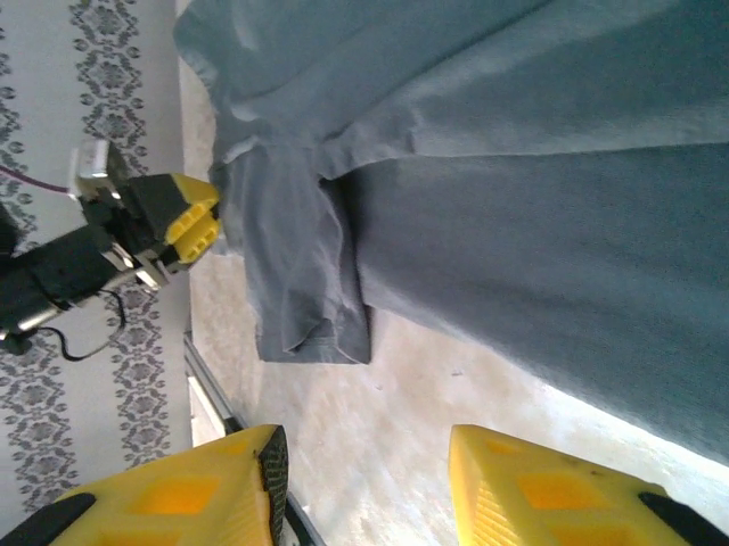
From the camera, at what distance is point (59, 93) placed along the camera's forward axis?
1.709 feet

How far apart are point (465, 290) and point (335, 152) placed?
0.09m

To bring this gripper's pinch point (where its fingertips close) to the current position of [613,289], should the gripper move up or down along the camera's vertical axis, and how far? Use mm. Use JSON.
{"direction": "up", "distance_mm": 32}

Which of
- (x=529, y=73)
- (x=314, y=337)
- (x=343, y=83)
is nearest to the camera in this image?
(x=529, y=73)

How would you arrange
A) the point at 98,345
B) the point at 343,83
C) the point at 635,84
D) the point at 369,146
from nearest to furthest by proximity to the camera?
the point at 635,84
the point at 369,146
the point at 343,83
the point at 98,345

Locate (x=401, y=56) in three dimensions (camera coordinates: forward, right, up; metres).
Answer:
(0.199, 0.016, 0.099)

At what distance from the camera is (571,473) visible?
70 millimetres

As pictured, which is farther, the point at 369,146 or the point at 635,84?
the point at 369,146

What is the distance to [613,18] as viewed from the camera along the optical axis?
13.0 cm

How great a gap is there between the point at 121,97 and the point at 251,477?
621 millimetres

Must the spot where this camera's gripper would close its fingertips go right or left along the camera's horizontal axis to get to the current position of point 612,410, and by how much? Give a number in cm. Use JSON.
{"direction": "right", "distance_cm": 7.8}

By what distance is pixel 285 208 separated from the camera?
0.32 metres

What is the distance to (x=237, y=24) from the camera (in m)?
0.33

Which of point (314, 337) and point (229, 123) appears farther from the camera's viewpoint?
point (229, 123)

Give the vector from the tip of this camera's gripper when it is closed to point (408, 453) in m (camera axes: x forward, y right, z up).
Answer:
(0.157, 0.024, -0.063)

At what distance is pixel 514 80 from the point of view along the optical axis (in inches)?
6.06

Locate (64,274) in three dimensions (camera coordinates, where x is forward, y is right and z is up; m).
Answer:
(0.338, -0.229, 0.002)

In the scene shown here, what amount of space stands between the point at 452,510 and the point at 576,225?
0.16 meters

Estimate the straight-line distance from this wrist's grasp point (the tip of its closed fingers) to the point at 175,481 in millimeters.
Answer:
38

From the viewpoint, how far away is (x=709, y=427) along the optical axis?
0.398 ft

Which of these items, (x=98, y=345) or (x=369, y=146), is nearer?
(x=369, y=146)

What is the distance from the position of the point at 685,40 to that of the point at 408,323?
160 mm

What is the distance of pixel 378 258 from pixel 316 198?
0.06m

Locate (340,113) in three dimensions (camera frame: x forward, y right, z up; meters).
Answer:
(0.232, -0.013, 0.085)

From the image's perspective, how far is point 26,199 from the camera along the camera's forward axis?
20.98 inches

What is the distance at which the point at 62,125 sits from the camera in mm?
531

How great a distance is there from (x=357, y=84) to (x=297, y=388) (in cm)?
24.0
